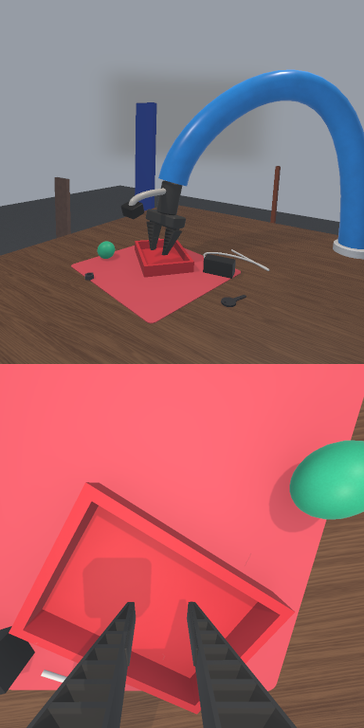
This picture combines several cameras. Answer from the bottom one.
The tray sideways from the fingers: how far? Maybe 0.4 cm to the left.
Distance from the jaw tips to the tray along the approach axis? 1.7 cm ahead.
Vertical offset of the tray w.r.t. gripper axis, end-effector frame. Should be 0.3 cm up.
